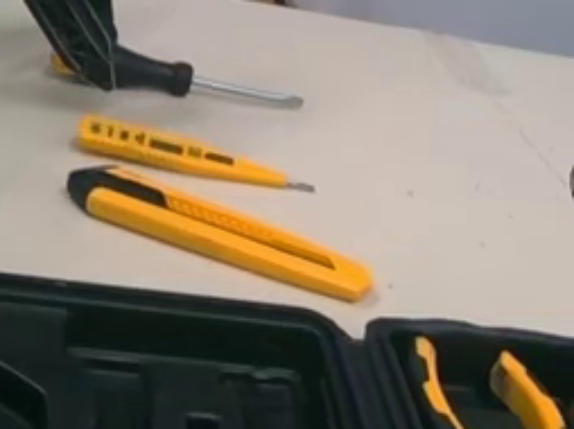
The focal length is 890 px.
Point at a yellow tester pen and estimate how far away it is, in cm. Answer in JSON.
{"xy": [163, 150], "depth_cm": 45.5}
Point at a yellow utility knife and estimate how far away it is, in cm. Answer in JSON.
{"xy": [118, 195], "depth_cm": 39.9}
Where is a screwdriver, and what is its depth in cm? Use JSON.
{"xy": [129, 71], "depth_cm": 50.5}
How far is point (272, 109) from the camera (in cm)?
54.1
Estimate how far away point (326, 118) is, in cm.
54.7
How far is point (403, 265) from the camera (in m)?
0.41
